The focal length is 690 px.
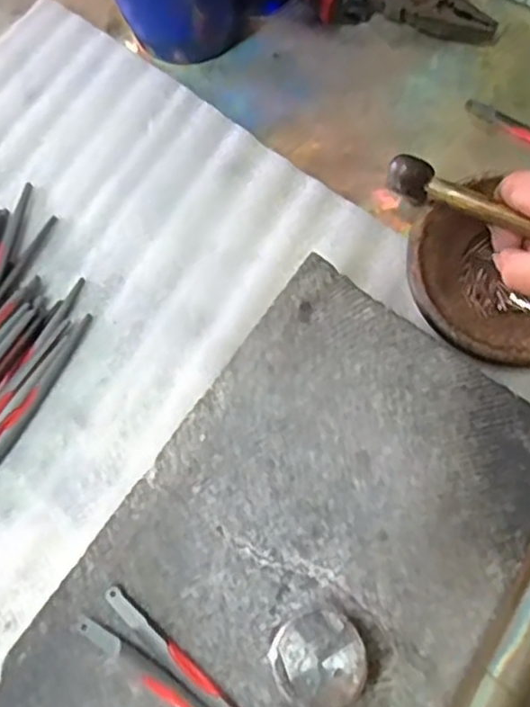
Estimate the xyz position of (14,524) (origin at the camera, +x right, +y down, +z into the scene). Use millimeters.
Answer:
(-123, 84, 360)

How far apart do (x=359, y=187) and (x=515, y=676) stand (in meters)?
0.270

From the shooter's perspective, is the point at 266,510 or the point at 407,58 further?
the point at 407,58

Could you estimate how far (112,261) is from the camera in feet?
1.313

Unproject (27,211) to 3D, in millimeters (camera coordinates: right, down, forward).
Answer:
(-141, -85, 413)

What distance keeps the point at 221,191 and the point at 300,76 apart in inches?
4.01

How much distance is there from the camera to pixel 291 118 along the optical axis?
433 mm

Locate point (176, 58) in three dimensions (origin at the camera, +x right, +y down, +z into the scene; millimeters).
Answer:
(-61, -202, 459)

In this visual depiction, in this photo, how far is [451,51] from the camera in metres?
0.429

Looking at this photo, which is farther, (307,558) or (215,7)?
(215,7)

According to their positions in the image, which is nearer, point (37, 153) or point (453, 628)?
point (453, 628)

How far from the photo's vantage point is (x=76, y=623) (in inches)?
11.41

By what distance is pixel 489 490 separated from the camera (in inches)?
11.59

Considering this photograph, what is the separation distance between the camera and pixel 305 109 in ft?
1.421

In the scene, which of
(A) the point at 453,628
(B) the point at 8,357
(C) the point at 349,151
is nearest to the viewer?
(A) the point at 453,628

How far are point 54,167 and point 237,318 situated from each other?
0.154 meters

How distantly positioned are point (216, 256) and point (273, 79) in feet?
0.445

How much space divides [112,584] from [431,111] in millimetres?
327

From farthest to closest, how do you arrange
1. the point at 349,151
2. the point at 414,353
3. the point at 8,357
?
the point at 349,151 > the point at 8,357 > the point at 414,353

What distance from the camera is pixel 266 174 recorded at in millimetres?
410

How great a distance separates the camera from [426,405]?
0.307m

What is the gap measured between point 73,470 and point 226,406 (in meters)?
0.103

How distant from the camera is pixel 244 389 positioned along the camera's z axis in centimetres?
31.4
